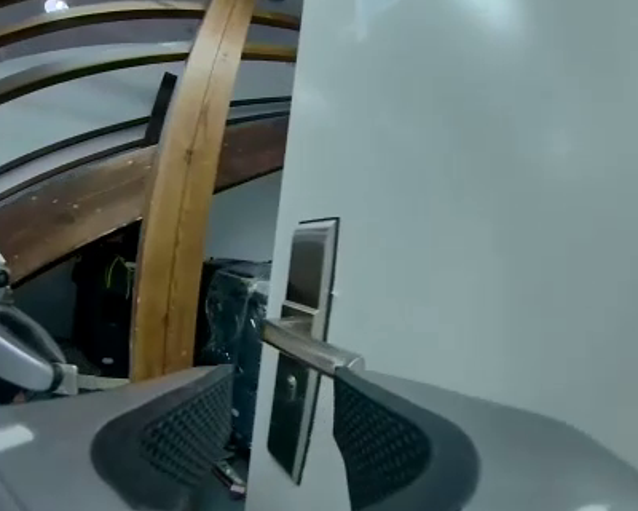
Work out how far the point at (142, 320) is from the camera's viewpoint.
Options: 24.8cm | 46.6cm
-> 46.6cm
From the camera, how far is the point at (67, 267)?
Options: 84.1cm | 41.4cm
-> 84.1cm
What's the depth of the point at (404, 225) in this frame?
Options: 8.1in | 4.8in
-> 8.1in
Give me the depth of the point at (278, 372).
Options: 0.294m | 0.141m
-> 0.294m
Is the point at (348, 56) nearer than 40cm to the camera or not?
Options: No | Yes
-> Yes
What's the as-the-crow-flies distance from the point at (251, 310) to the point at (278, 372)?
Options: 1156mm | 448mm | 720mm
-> 720mm
